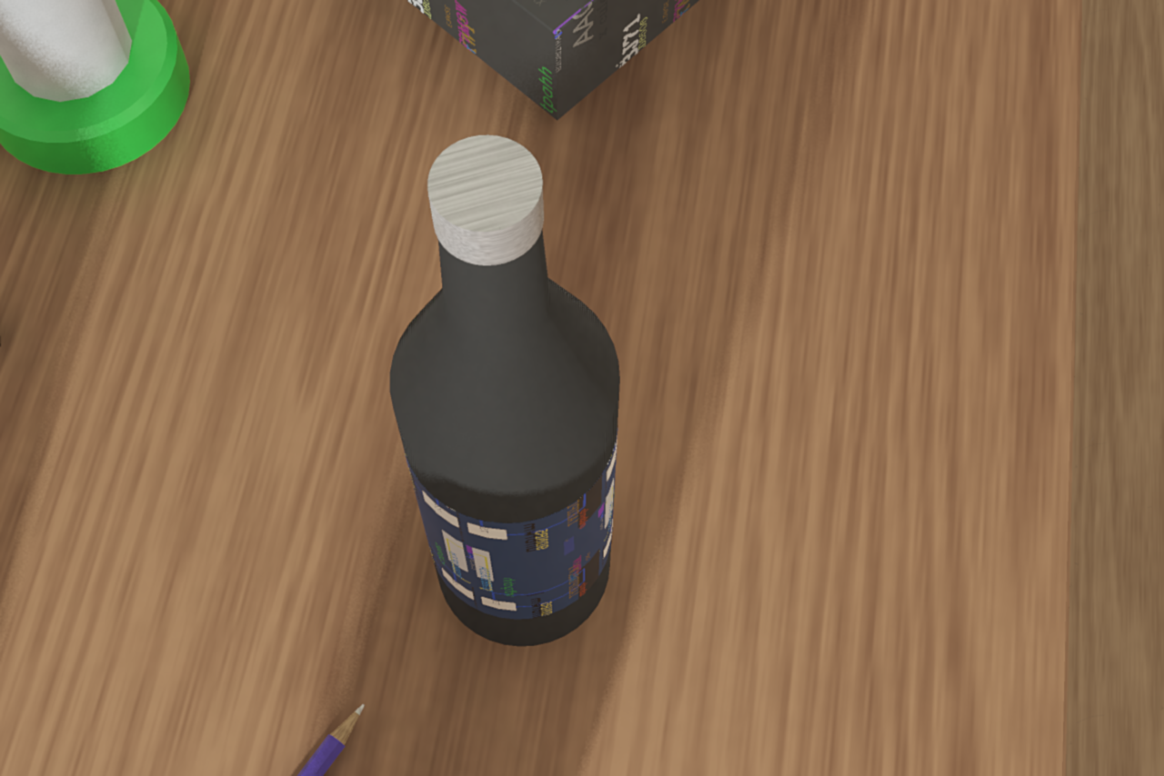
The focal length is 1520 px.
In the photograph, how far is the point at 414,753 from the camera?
2.072ft

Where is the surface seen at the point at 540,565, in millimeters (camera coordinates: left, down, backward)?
(15, 66, -560)

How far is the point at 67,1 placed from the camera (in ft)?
2.231

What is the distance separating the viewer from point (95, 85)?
73.1 cm

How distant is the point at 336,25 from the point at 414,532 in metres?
0.287

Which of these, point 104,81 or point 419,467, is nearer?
point 419,467

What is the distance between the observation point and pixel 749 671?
647 mm

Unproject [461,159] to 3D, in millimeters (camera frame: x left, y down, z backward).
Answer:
(32, -60, -400)

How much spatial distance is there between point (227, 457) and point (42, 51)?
0.676 feet

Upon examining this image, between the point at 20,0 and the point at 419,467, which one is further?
the point at 20,0

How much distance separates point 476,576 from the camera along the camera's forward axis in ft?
1.889

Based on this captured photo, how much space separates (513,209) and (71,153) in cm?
41.7

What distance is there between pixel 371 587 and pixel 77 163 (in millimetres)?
263

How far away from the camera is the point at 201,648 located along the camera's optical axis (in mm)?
651

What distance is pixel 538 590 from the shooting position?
585mm

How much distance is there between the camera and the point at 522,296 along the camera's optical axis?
426 mm

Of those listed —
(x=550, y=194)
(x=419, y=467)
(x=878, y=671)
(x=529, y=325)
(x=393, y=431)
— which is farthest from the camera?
(x=550, y=194)
